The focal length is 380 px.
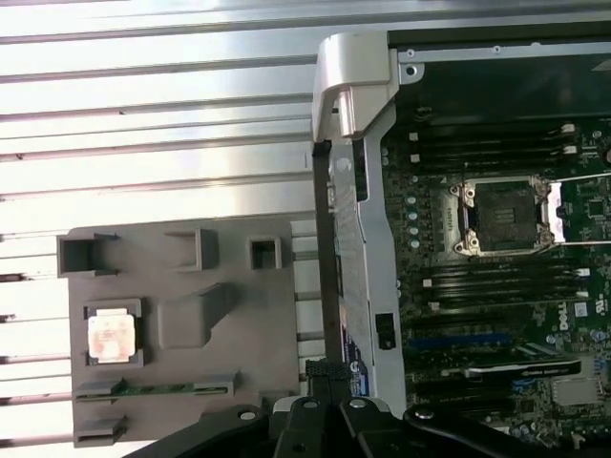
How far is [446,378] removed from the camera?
294 millimetres

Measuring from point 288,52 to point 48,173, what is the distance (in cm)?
26.8

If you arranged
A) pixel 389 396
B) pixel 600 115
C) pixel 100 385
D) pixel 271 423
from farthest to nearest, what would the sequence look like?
1. pixel 600 115
2. pixel 100 385
3. pixel 389 396
4. pixel 271 423

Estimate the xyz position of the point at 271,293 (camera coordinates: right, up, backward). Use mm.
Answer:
(-33, -58, -366)

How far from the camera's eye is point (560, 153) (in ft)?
1.17

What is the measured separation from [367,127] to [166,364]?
290mm

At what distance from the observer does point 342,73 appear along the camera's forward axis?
0.694 feet

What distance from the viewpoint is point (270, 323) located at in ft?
1.20

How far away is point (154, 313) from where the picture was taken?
0.36m

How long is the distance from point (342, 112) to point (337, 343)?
221 mm

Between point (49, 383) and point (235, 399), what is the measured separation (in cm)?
18.2

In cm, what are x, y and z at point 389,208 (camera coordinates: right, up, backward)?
(8.1, 2.4, -36.1)

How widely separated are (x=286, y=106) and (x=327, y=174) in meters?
0.09

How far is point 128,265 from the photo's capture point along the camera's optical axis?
36.3cm

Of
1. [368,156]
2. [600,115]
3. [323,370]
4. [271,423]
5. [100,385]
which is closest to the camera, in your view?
[271,423]

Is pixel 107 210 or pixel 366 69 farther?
pixel 107 210

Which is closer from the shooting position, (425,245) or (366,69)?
(366,69)

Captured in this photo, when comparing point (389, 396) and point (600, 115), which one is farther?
point (600, 115)

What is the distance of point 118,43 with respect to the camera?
378 mm

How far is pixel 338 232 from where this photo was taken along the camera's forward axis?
12.81 inches

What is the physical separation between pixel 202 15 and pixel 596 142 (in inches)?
16.28

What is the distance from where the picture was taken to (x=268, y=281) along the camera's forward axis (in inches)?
14.43

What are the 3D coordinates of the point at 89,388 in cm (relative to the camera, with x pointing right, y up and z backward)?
(-19.5, -14.0, -33.7)
